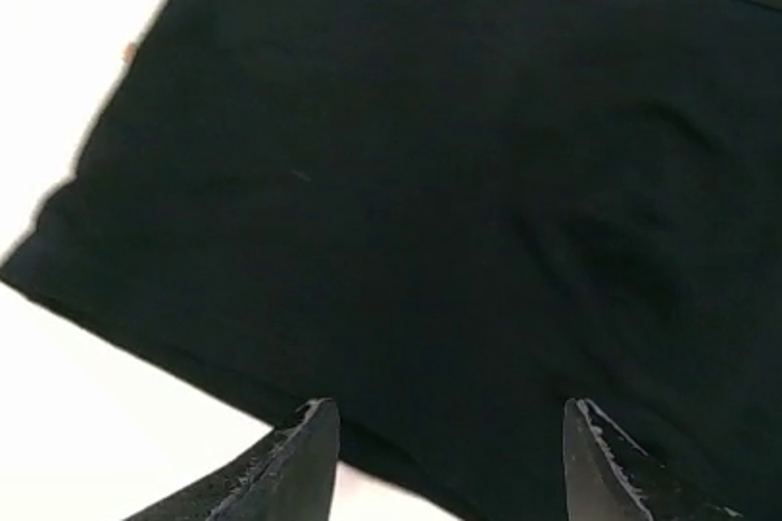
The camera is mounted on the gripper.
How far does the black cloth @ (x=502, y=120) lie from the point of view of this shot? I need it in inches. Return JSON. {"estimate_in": 9.6}
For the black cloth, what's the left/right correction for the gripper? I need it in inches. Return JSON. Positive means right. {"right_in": 0.5}
